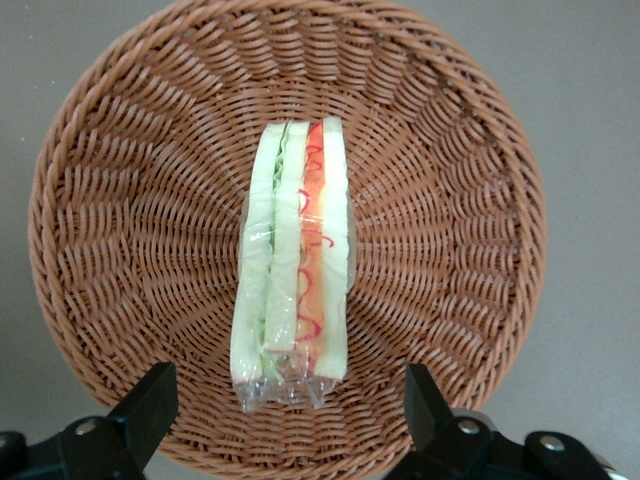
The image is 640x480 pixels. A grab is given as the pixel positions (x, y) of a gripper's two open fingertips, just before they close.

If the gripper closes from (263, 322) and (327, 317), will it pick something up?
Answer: No

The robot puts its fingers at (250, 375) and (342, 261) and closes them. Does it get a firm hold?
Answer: No

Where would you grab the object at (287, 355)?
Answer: [[218, 250], [371, 245]]

